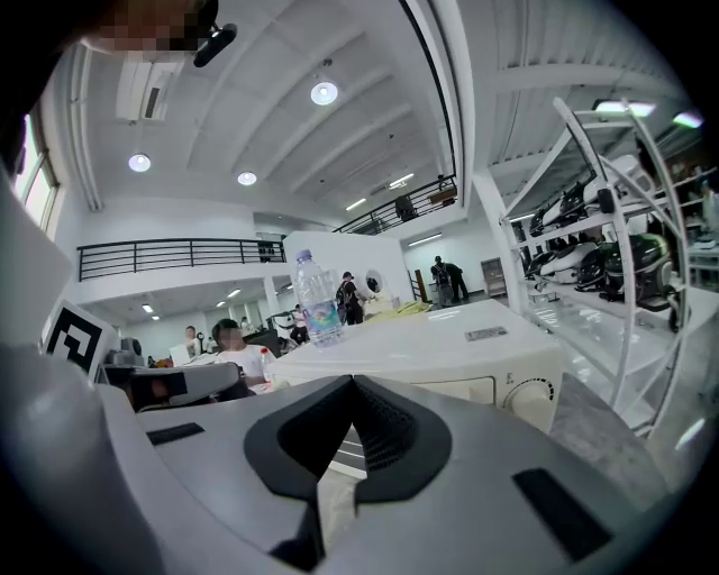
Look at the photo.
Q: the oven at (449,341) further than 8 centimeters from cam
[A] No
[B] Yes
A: B
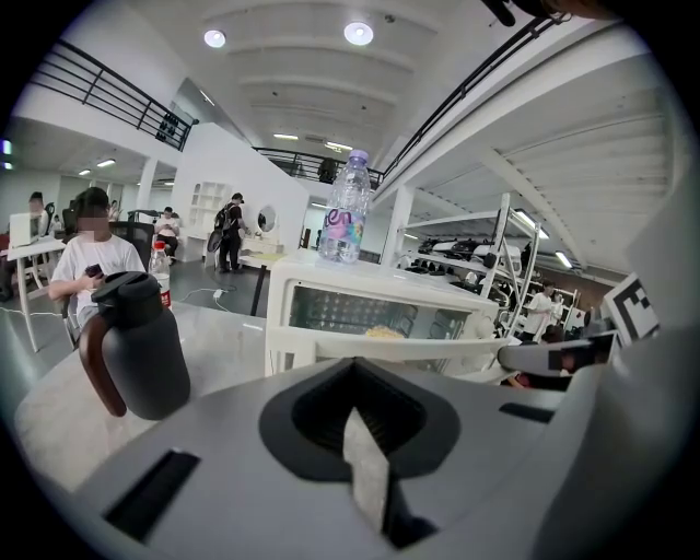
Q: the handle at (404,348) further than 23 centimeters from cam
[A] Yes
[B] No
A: B
